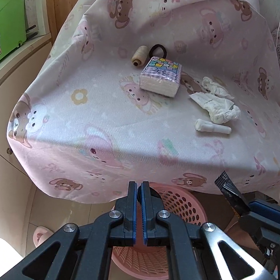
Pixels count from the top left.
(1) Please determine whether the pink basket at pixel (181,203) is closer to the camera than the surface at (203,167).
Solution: Nope
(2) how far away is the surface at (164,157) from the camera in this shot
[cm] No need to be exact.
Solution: 14 centimetres
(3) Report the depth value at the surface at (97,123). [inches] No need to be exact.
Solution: 6 inches
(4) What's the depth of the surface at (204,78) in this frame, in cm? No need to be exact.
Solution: 23 centimetres
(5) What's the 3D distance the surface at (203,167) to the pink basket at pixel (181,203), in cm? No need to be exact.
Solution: 26 centimetres
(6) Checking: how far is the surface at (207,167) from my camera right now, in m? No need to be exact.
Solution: 0.14 metres
